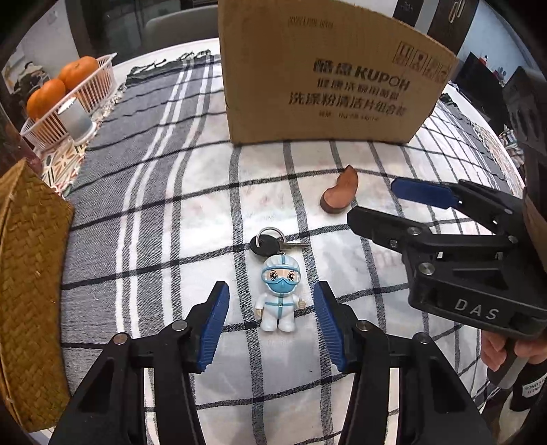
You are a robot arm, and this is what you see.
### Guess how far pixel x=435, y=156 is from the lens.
22.7 cm

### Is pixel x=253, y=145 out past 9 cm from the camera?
yes

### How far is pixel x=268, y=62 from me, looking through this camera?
11.5 cm

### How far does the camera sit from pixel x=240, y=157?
19.2 cm

